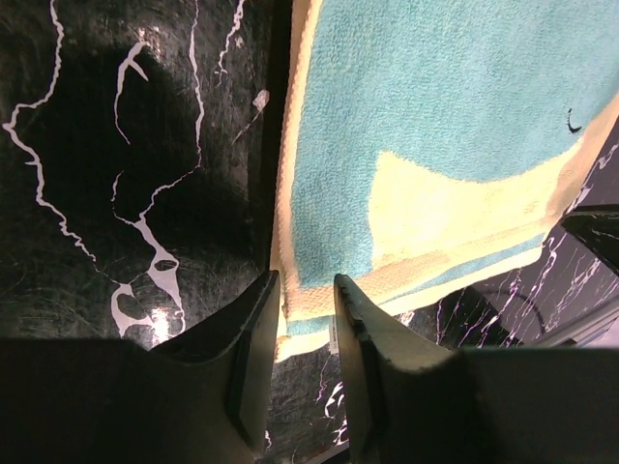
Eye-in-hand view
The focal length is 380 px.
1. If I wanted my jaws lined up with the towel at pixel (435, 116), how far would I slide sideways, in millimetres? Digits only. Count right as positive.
54
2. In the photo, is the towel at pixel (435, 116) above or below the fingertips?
above
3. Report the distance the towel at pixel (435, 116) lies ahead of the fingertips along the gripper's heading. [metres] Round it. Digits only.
0.06
